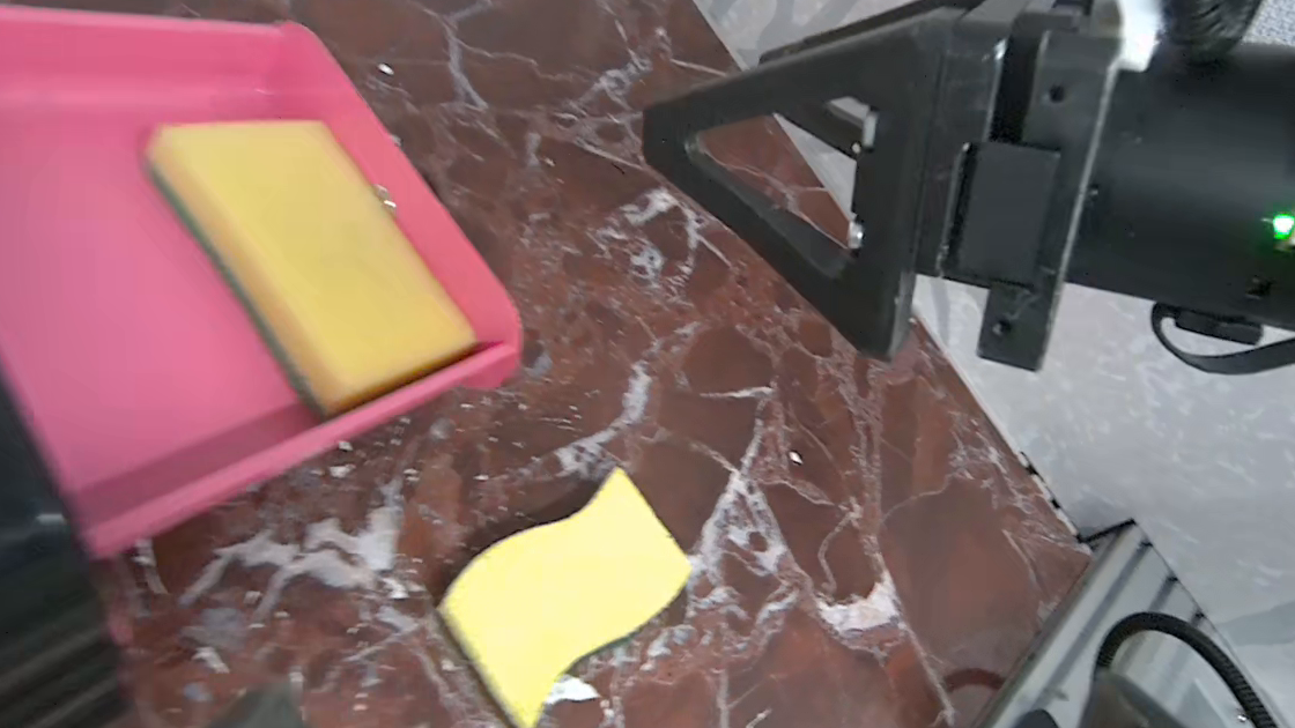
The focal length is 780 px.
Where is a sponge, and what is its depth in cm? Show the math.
Pixel: (586, 577)
Endpoints: (473, 664), (664, 526)
Apparent span = √((664 - 473)² + (664 - 526)²) = 236 px
Actual span ≈ 11.1 cm
Distance from the camera = focal length × actual span / apparent span = 780 × 11.1 / 236 = 36.7 cm
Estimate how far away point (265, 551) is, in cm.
34.0
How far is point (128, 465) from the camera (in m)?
0.225
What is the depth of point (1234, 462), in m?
0.577
